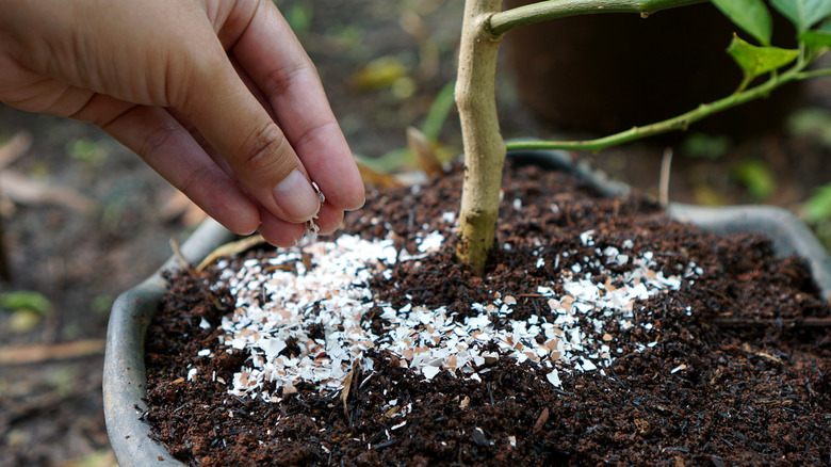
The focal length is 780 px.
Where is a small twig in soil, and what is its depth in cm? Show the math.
Pixel: (665, 178)
Opposite edges: (662, 207), (668, 147)
Span in the image = sqrt((668 - 662)^2 + (207 - 147)^2) = 60 px
True span: about 2.6 cm
Distance = focal length * true span / span in the image = 780 * 2.6 / 60 = 33.8 cm
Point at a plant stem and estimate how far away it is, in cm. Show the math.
Pixel: (670, 124)
Opposite edges: (510, 149), (830, 73)
Span in the image = sqrt((830 - 510)^2 + (149 - 73)^2) = 329 px
True span: about 10.7 cm
Distance = focal length * true span / span in the image = 780 * 10.7 / 329 = 25.4 cm
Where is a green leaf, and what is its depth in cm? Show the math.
Pixel: (759, 58)
Opposite edges: (730, 55), (795, 59)
Span in the image = sqrt((795 - 730)^2 + (59 - 55)^2) = 65 px
True span: about 2.0 cm
Distance = focal length * true span / span in the image = 780 * 2.0 / 65 = 24.0 cm
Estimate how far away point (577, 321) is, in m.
0.253
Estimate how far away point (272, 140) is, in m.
0.221
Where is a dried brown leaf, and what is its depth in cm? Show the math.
Pixel: (230, 250)
Opposite edges: (196, 267), (262, 237)
Span in the image = sqrt((262 - 196)^2 + (267 - 237)^2) = 72 px
True span: about 2.7 cm
Distance = focal length * true span / span in the image = 780 * 2.7 / 72 = 29.2 cm
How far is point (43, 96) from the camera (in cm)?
23.9
